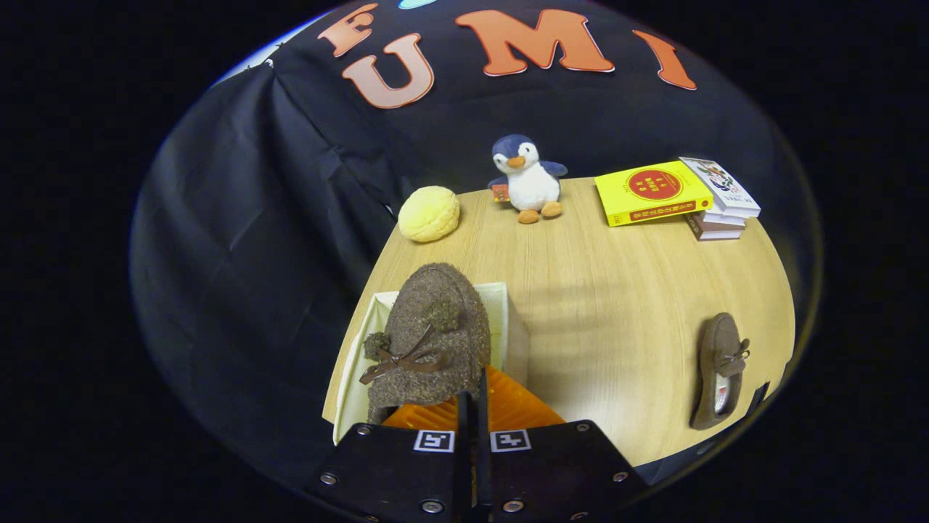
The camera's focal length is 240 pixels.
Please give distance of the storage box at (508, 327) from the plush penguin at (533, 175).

Roughly 407 millimeters.

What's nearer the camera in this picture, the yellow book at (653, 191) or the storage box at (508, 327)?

The storage box.

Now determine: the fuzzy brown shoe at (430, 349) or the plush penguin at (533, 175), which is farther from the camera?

The plush penguin.

